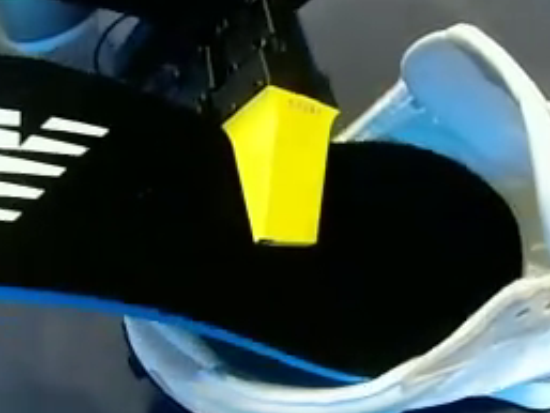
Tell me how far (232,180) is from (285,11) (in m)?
0.060

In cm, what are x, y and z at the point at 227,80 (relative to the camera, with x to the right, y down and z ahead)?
(-1.5, -3.8, 13.2)

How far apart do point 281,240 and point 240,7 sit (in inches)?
3.25

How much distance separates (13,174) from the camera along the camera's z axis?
83 mm

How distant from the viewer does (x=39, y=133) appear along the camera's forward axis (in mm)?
87

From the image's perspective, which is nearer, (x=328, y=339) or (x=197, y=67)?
(x=328, y=339)

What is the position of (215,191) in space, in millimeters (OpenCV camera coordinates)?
(-15, -4, 111)

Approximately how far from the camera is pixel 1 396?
0.245 metres

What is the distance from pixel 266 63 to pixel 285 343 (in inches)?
2.94

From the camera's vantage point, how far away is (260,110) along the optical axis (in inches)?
4.62

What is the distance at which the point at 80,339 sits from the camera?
0.834ft

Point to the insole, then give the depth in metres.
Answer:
[138,215], 0.098 metres

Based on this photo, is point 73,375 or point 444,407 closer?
point 444,407

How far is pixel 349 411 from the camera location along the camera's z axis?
12.0 cm

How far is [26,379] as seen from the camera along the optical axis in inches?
9.74

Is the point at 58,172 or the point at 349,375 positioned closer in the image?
the point at 58,172

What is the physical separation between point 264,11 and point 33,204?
8.7 centimetres

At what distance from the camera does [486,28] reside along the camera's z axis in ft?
1.187
